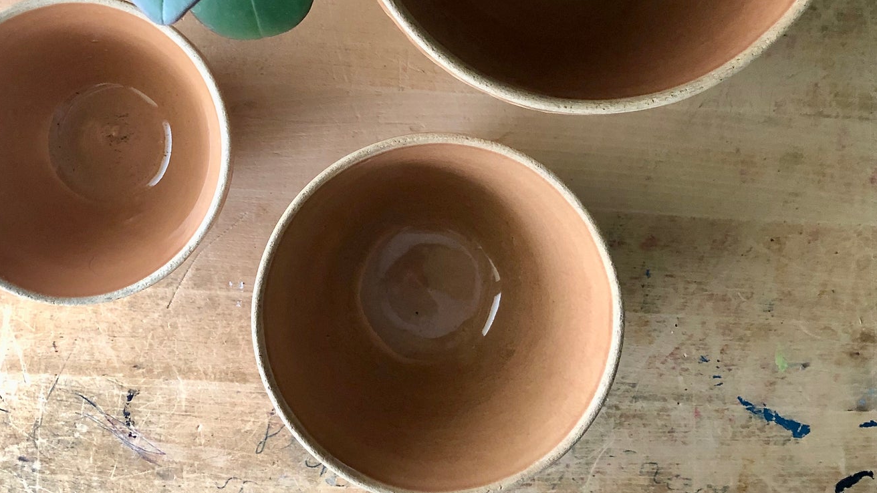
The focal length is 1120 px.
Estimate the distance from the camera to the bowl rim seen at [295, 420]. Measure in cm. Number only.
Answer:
41.3
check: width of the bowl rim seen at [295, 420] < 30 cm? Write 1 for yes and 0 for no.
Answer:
1
